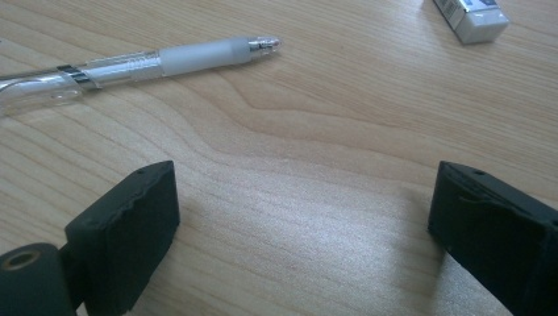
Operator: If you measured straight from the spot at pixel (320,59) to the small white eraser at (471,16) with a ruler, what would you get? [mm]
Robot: 74 mm
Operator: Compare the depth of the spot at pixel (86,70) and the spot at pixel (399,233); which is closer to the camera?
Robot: the spot at pixel (399,233)
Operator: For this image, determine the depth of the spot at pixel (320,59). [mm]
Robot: 135 mm
